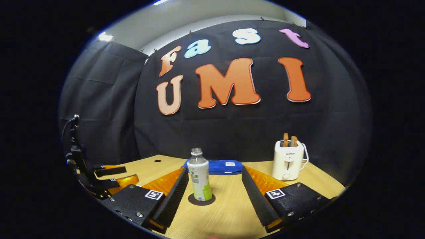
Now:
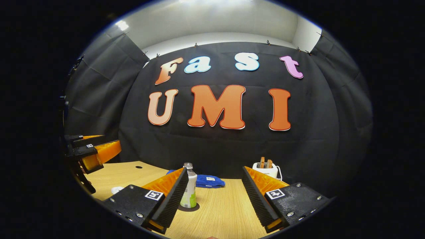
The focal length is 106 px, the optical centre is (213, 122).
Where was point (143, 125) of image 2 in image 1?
[156, 117]
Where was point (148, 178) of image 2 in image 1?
[163, 172]
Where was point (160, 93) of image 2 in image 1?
[166, 83]
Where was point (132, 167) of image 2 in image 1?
[152, 162]
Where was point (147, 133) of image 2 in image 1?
[162, 125]
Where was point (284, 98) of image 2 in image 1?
[297, 66]
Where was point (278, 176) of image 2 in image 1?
[304, 156]
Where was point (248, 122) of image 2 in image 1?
[263, 95]
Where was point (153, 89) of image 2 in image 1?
[159, 81]
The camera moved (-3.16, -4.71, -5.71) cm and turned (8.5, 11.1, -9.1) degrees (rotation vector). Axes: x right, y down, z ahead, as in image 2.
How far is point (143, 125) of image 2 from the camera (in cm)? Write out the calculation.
Same point in image 1: (156, 117)
Lens distortion: too large to triangulate
Depth by eye ≈ 75.1 cm
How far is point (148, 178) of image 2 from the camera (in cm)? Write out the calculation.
Same point in image 1: (163, 172)
Lens distortion: too large to triangulate
Depth by eye ≈ 44.0 cm
